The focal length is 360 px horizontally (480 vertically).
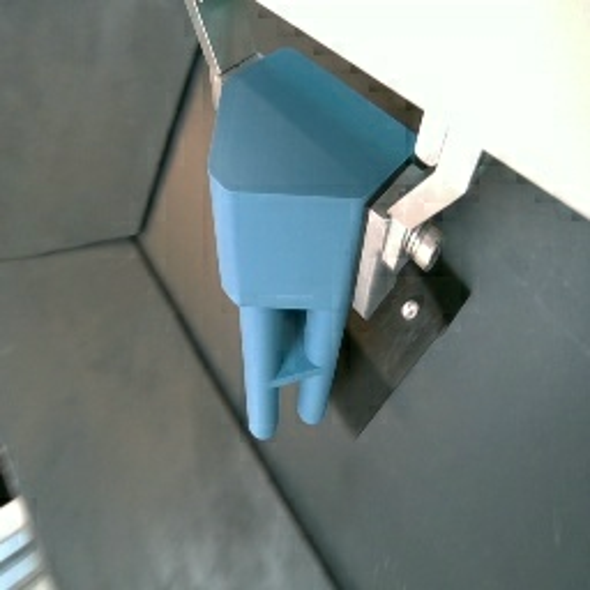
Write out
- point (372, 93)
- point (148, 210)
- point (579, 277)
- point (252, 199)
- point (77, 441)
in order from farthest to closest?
1. point (148, 210)
2. point (77, 441)
3. point (372, 93)
4. point (579, 277)
5. point (252, 199)

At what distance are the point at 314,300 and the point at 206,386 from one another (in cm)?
27.5

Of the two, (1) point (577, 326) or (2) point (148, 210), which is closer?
(1) point (577, 326)

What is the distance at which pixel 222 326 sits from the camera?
0.38m

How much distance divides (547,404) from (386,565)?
0.17m

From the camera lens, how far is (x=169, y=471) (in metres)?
0.36

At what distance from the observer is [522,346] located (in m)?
0.23

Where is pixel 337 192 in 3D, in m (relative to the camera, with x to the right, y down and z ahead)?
(0.015, -0.023, 0.109)

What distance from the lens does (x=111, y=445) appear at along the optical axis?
1.205 ft

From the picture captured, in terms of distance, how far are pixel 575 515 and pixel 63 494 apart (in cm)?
42.7

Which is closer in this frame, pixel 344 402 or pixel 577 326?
pixel 577 326

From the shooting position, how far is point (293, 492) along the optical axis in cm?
35.0

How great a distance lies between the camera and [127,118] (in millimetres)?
364

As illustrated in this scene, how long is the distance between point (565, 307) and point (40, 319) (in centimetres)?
49.5

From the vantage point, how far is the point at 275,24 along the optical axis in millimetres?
293

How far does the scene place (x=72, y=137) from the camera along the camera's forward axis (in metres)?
0.37

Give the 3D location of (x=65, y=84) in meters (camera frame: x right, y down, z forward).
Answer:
(-0.218, -0.155, 0.348)

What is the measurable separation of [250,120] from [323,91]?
30 millimetres

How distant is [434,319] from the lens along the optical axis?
0.19 metres

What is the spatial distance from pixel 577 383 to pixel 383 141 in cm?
18.4

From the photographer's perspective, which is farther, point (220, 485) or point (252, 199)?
point (220, 485)

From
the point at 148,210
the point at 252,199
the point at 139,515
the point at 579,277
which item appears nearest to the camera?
the point at 252,199

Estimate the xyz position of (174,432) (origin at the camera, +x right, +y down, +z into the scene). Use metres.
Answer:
(-0.118, 0.106, 0.369)
